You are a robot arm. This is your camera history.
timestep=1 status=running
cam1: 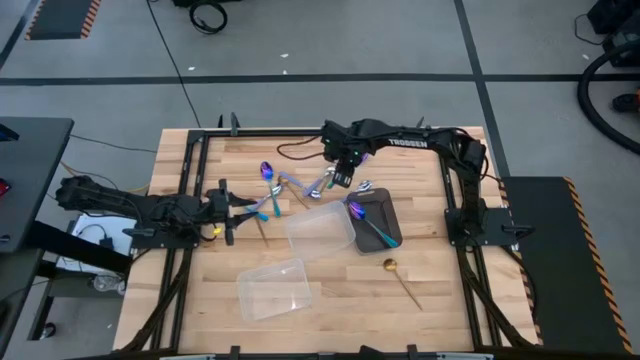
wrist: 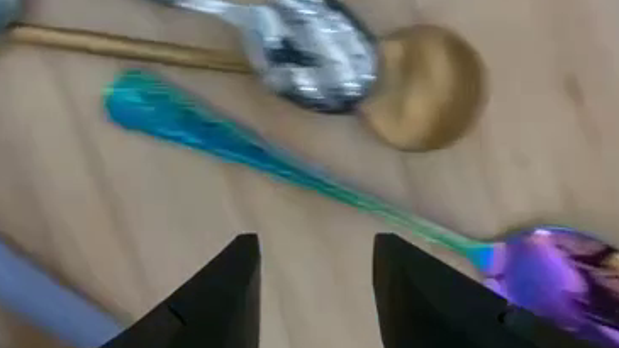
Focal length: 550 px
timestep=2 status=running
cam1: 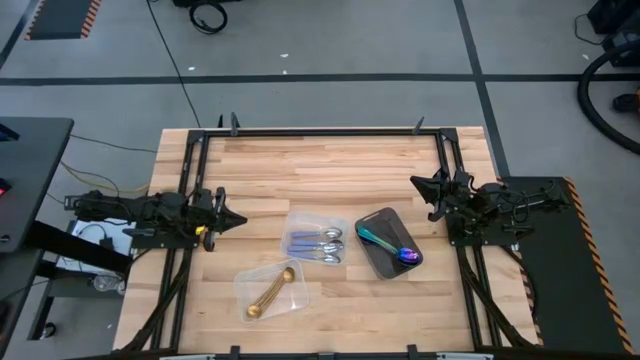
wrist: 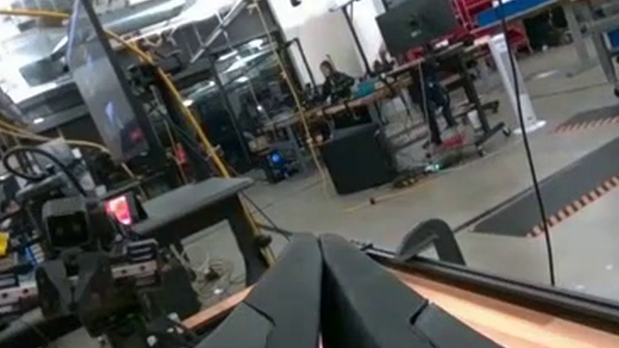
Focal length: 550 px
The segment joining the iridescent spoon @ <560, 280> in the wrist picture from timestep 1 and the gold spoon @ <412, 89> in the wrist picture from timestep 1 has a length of 0.080 metres.
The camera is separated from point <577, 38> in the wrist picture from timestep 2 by 5.050 metres.
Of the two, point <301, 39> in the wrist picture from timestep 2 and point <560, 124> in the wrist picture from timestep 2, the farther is point <301, 39> in the wrist picture from timestep 2.
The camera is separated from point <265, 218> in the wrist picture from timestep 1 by 0.192 metres.
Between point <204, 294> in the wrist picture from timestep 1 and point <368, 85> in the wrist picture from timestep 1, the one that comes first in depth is point <204, 294> in the wrist picture from timestep 1.
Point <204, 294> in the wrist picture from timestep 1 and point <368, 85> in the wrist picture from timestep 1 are 0.117 metres apart.
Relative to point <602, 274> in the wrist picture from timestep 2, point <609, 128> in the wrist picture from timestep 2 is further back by 1.726 metres.
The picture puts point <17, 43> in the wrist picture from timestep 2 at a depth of 4.676 metres.
